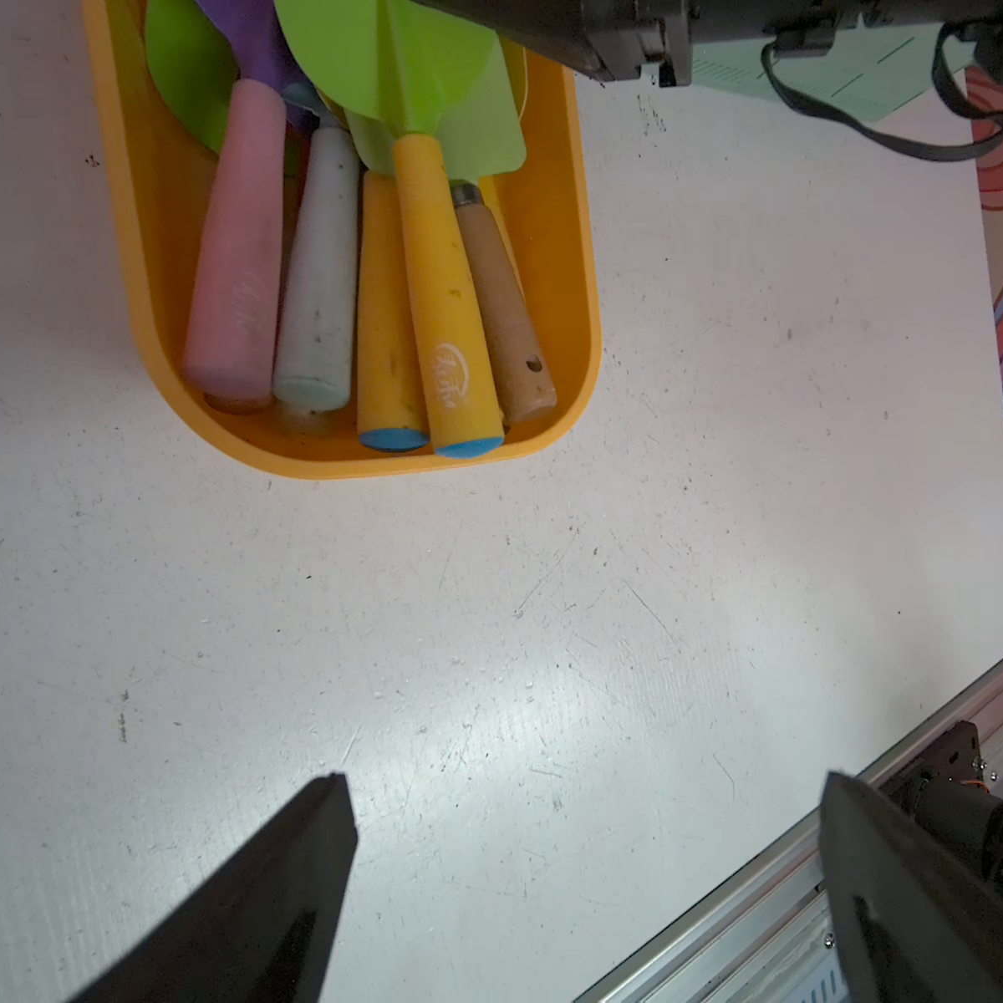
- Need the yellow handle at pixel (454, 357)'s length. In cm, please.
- Around 11.5 cm, longest side.
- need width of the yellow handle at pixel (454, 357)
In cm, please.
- The yellow handle at pixel (454, 357): about 2.3 cm.
